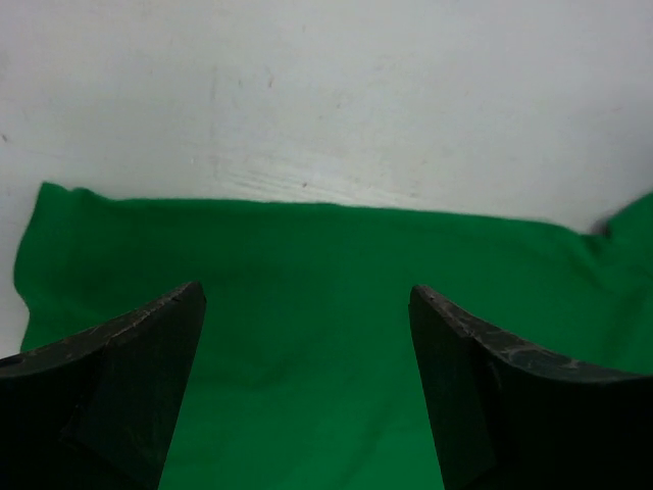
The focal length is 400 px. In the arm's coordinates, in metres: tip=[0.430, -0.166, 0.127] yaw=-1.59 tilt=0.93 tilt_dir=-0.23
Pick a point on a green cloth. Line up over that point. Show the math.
Green cloth: pixel (304, 398)
Going straight down, the gripper lands at: (267, 278)
Offset right in the image ≈ 0.024 m
Offset up in the image ≈ -0.077 m
Image right, in the arm's axes = (cos(yaw), sin(yaw)) = (cos(-1.59), sin(-1.59)) = (-0.019, -1.000)
Image up, in the arm's axes = (-sin(yaw), cos(yaw)) = (1.000, -0.019)
Move = offset right × image right + offset up × image up = 0.024 × (-0.019, -1.000) + (-0.077) × (1.000, -0.019) = (-0.077, -0.023) m
Target = tip + move = (0.430, -0.166) + (-0.077, -0.023) = (0.353, -0.189) m
Distance to move = √((-0.077)² + (-0.023)²) = 0.080 m
Already lined up (within 0.02 m)? 0.080 ≥ 0.02, so no
